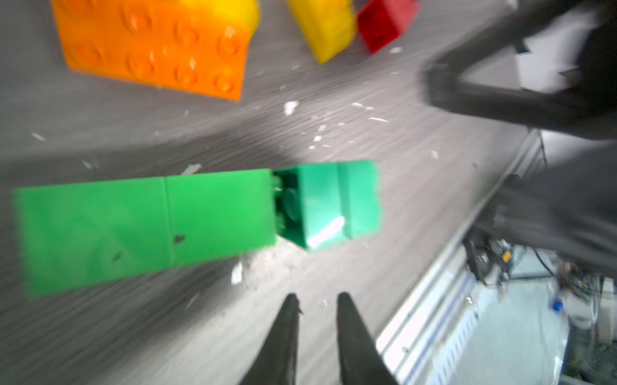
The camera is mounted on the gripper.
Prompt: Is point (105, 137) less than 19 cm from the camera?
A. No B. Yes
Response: B

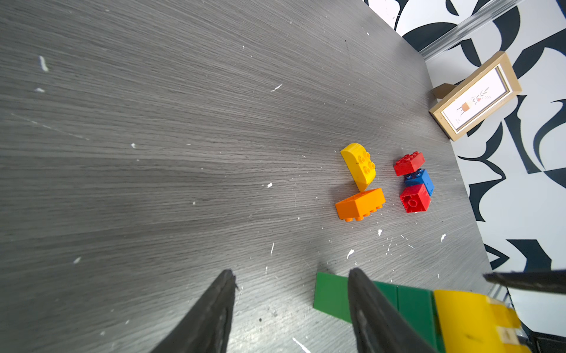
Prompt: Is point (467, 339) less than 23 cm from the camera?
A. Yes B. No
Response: A

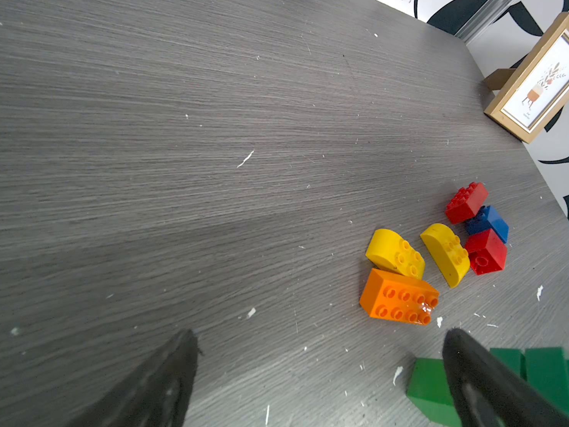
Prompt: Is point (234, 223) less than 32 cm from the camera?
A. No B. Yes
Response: B

